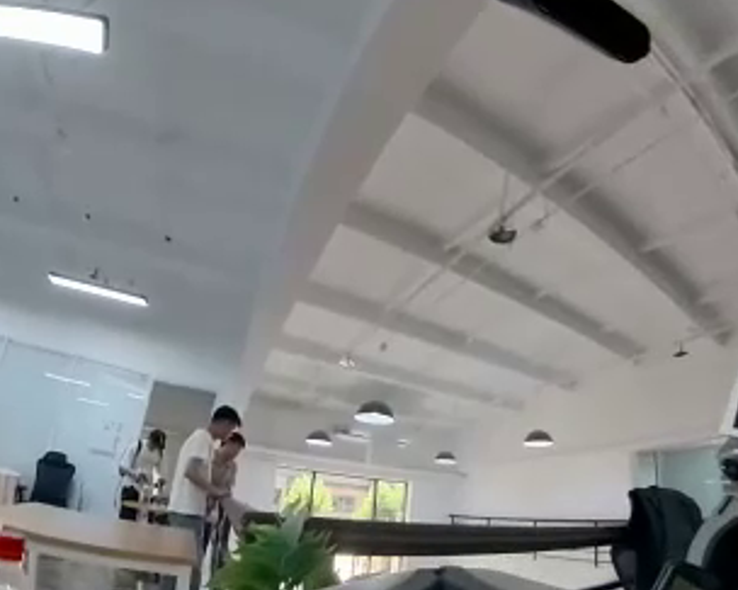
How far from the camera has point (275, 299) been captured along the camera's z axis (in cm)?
220.1

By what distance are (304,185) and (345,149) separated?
24.5cm

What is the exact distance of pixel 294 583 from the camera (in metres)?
0.355

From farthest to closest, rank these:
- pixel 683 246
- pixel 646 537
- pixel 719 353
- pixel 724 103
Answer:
pixel 719 353, pixel 683 246, pixel 724 103, pixel 646 537

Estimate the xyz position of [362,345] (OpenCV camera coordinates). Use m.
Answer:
(-0.110, 0.826, 6.024)

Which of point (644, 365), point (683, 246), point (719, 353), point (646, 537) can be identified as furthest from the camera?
point (644, 365)

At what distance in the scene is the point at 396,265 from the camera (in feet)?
14.303

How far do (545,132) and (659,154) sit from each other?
36.52 inches

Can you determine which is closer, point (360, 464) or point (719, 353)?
point (719, 353)

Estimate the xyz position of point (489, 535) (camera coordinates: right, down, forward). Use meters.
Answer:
(0.329, 0.675, 0.842)

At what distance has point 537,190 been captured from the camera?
227.1 cm

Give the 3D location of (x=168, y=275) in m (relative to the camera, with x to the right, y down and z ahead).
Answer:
(-2.688, -0.346, 4.879)

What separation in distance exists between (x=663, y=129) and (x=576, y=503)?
6.186 m

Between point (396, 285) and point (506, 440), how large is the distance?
4705 mm

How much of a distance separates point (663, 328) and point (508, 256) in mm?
2905

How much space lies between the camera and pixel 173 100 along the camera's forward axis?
2824 mm

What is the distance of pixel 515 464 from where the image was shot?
6585 mm

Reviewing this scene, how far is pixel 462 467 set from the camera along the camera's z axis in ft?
24.519

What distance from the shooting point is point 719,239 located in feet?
8.980

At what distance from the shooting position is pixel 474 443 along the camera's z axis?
7567mm

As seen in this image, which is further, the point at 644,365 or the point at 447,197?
the point at 644,365

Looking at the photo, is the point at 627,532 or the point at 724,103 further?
the point at 724,103

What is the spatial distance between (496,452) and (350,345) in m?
4.116
